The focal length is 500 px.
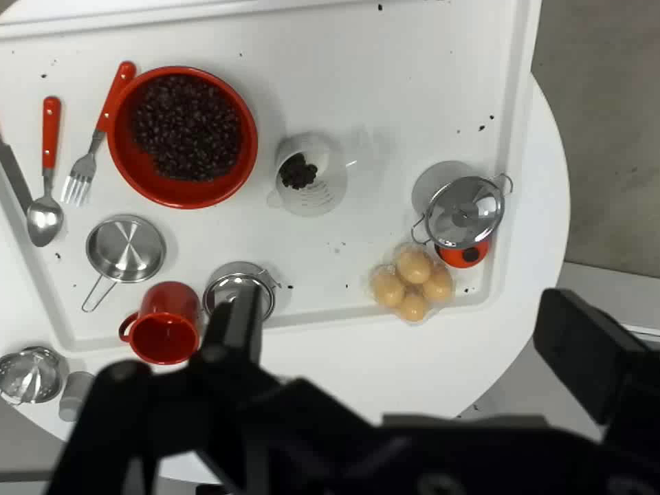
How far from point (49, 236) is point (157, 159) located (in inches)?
7.35

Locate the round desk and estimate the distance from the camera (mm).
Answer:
[399, 364], 801 mm

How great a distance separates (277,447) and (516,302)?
728 mm

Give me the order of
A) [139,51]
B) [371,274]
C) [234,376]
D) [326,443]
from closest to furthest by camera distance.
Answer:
1. [326,443]
2. [234,376]
3. [139,51]
4. [371,274]

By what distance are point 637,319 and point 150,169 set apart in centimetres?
139.3

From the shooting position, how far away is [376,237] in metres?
0.686

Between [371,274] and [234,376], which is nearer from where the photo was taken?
[234,376]

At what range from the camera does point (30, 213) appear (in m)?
0.611

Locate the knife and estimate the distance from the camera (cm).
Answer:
(1, 150), 57.2 cm

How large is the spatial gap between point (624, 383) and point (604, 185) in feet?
5.665

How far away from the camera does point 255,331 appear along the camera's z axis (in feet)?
0.430

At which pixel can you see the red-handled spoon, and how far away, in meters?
(49, 155), 0.577 meters

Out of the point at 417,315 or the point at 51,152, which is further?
the point at 417,315

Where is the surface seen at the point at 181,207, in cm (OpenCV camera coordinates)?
(-17.2, -4.6, 57.6)

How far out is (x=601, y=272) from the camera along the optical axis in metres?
1.722

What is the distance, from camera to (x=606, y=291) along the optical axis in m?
1.585

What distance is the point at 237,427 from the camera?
99 mm

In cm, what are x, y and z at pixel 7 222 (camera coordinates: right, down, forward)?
(-39.7, -3.1, 59.9)

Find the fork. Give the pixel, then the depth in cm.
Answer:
[84, 164], 59.2 cm

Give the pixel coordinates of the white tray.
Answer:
(344, 76)

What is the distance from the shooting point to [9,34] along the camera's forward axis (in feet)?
1.622

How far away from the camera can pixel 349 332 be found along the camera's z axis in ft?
2.480

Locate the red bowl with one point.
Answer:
[164,189]
